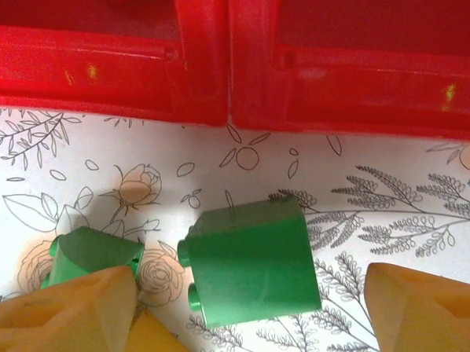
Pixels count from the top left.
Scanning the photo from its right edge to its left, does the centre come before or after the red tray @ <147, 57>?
before
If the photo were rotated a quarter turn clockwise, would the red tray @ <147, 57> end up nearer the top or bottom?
top
